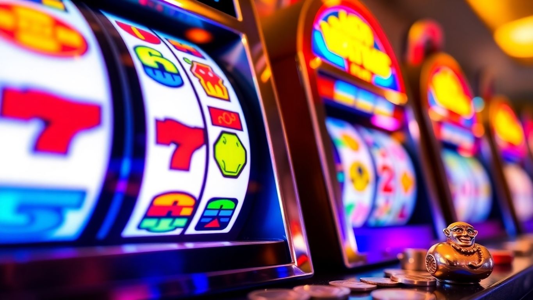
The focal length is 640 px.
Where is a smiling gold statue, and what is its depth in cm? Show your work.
Position in the image: (459, 257)
Edges: (427, 252), (493, 261)
Apparent size = sqrt((493 - 427)^2 + (261 - 252)^2) = 67 px
Real size: about 6.9 cm
Depth = focal length * real size / apparent size = 640 * 6.9 / 67 = 65.9 cm
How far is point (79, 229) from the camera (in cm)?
56.8
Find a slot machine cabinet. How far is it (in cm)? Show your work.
Position in the image: (456, 136)
Edges: (416, 23), (493, 241)
Apparent size = sqrt((493 - 416)^2 + (241 - 23)^2) = 231 px
Real size: about 46.1 cm
Depth = focal length * real size / apparent size = 640 * 46.1 / 231 = 127.7 cm
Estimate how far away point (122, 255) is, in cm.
54.7
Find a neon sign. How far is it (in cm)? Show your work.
Position in the image: (355, 45)
Edges: (317, 14), (402, 86)
Apparent size = sqrt((402 - 317)^2 + (86 - 14)^2) = 111 px
Real size: about 16.3 cm
Depth = focal length * real size / apparent size = 640 * 16.3 / 111 = 94.0 cm
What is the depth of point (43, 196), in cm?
53.7
